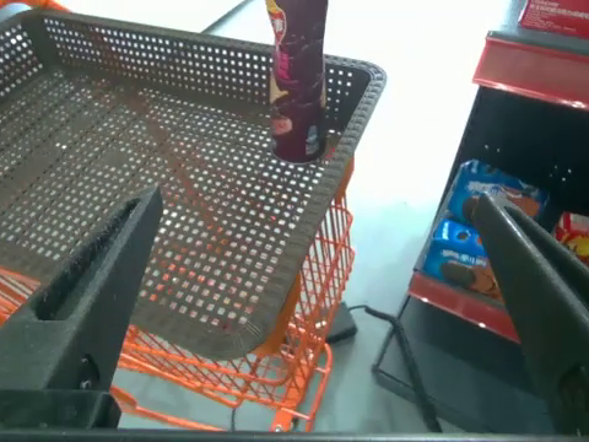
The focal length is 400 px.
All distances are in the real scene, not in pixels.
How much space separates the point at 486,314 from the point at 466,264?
0.313ft

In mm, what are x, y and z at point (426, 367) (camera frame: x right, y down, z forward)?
(309, 341, 934)

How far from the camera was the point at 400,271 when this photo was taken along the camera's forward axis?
1.144 metres

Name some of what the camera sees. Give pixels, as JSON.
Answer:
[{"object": "lone chip can", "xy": [298, 80]}]

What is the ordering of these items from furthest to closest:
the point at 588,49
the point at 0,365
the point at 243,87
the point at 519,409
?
the point at 519,409 > the point at 243,87 > the point at 588,49 > the point at 0,365

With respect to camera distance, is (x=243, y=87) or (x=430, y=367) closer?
(x=243, y=87)

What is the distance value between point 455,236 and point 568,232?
0.183 m

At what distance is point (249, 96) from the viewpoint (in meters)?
0.527

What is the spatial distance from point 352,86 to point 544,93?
0.192 metres

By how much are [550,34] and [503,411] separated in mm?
814

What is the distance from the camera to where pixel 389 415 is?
921 mm

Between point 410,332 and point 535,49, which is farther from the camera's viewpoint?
point 410,332

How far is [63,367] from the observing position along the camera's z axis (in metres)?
0.070

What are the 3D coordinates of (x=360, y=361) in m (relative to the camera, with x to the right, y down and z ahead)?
(0.165, 0.349, 0.996)

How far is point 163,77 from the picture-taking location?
1.806 ft

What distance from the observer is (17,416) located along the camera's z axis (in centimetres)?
6.1

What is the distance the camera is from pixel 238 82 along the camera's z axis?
52.2 centimetres

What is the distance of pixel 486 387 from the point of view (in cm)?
90.0
